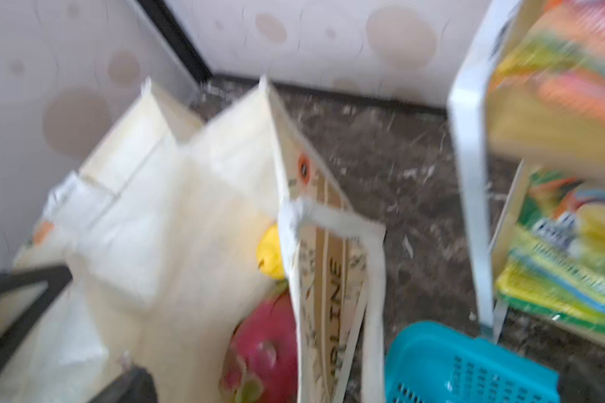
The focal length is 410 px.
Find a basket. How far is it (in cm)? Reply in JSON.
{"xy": [463, 390], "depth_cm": 38.1}
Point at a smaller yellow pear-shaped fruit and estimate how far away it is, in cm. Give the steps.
Pixel: (269, 262)
Edges: (265, 232), (273, 278)
Span in the image = sqrt((273 - 265)^2 + (278 - 232)^2) = 47 px
Actual span: about 4.9 cm
Depth = focal length * actual span / span in the image = 410 * 4.9 / 47 = 42.7 cm
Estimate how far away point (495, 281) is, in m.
0.305
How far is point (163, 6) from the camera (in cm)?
72.0
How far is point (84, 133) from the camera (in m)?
0.666
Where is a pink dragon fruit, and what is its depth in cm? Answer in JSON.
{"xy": [257, 382], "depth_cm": 37.6}
